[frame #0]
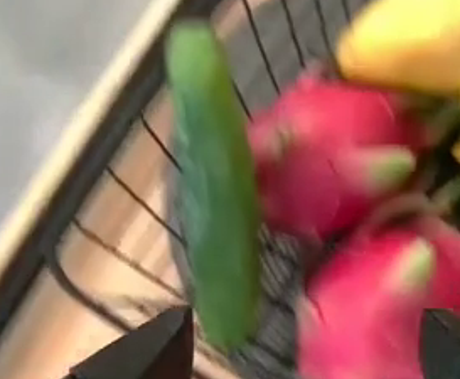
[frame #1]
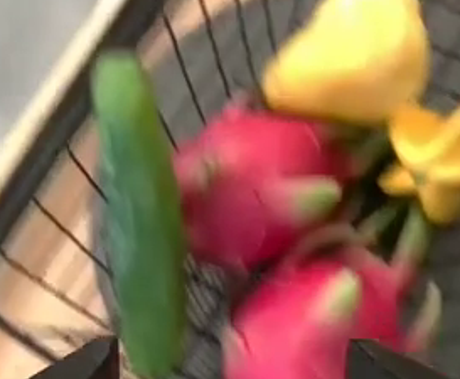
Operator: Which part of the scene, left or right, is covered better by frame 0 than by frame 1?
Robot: Left
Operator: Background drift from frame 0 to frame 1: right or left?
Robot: Left
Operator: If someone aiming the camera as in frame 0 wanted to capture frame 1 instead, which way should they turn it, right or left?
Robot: Right
